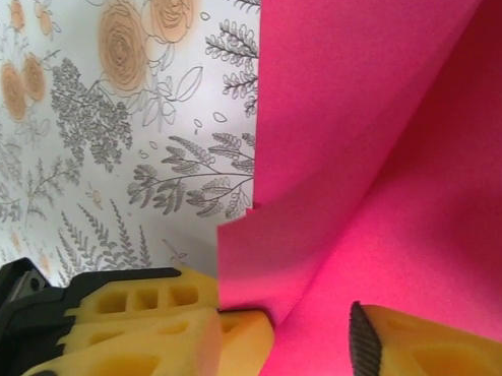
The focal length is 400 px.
the pink sheet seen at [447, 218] approach-axis distance ahead of gripper:
2.0 cm
lateral gap from the jaws to the pink sheet:
right 4.3 cm
